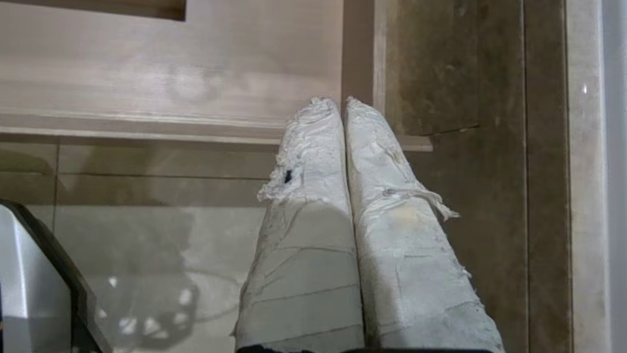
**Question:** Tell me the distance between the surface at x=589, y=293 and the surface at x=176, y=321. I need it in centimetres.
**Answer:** About 71.7 centimetres.

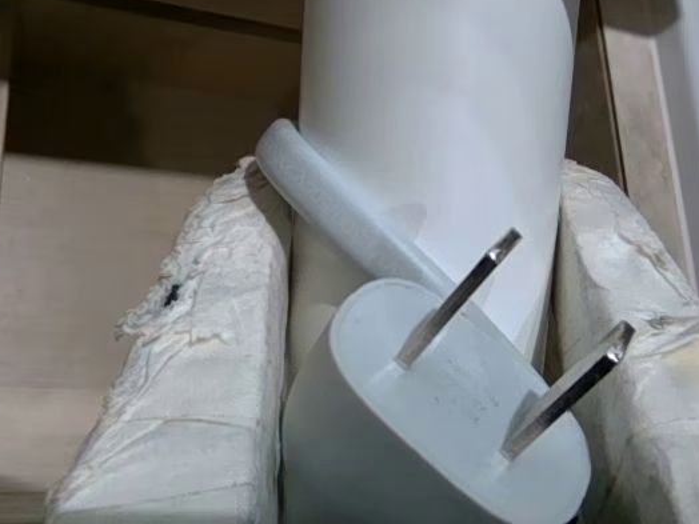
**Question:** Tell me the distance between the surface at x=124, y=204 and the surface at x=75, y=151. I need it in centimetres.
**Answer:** About 6.4 centimetres.

